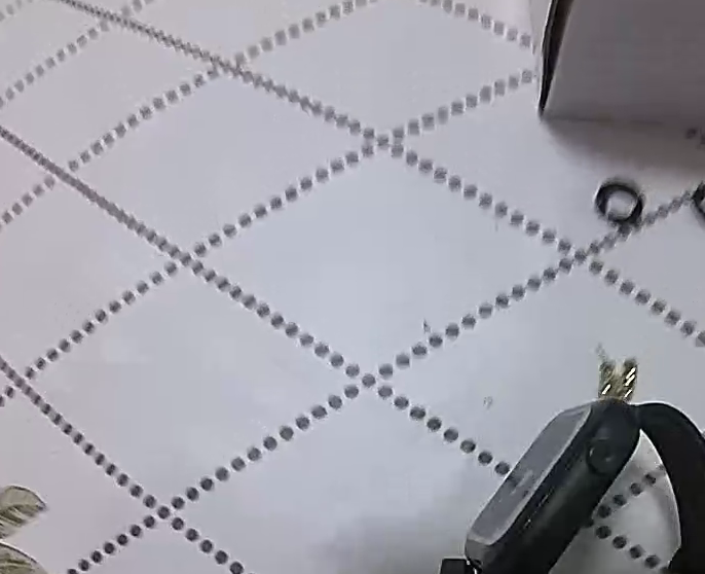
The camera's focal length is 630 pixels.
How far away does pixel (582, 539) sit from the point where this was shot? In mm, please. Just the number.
133
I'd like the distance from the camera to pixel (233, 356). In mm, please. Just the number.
162
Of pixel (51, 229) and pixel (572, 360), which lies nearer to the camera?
pixel (572, 360)
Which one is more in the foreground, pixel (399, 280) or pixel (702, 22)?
pixel (702, 22)
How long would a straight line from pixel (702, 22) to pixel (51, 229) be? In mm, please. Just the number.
191
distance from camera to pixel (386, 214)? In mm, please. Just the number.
170
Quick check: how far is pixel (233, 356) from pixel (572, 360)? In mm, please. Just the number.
87
